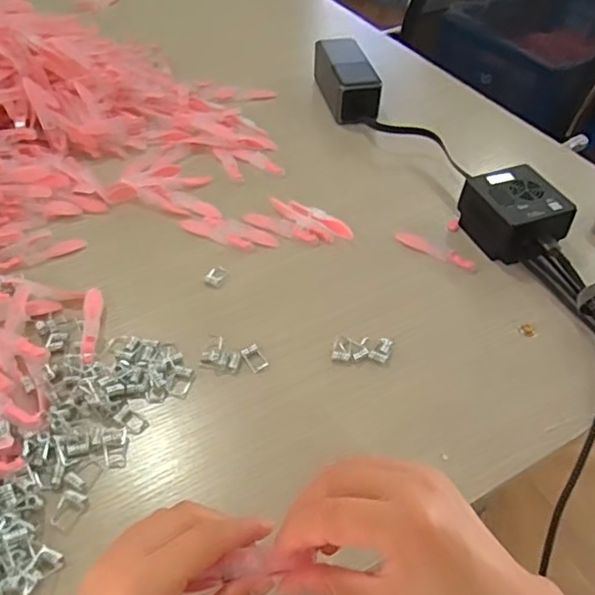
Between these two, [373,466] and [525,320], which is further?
[525,320]

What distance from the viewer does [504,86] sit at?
159.1 centimetres

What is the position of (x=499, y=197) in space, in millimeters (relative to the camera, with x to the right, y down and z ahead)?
(181, -89, 514)

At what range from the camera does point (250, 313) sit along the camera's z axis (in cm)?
47.5

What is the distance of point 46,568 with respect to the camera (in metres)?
0.341

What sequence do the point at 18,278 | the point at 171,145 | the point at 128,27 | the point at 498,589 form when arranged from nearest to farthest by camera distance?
the point at 498,589, the point at 18,278, the point at 171,145, the point at 128,27

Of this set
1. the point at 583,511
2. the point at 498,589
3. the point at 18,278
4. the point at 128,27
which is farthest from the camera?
the point at 583,511

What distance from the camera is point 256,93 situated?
28.08 inches

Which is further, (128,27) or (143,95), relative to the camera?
(128,27)

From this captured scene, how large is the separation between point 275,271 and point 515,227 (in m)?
0.213

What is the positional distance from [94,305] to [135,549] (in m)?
0.264

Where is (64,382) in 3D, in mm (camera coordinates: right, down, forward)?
(-173, 63, 427)

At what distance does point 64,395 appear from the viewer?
1.364 feet

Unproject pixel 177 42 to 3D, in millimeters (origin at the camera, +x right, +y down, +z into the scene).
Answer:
(-217, -460, 1035)

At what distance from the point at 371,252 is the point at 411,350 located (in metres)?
0.114

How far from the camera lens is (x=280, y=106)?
713 millimetres

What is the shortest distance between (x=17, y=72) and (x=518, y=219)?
0.534 m

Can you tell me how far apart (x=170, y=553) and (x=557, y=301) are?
385 millimetres

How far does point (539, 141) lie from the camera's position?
2.207 feet

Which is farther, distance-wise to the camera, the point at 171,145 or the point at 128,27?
the point at 128,27

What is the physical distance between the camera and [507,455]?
1.298 feet

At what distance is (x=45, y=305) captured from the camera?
475mm

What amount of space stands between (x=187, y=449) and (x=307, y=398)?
0.093m
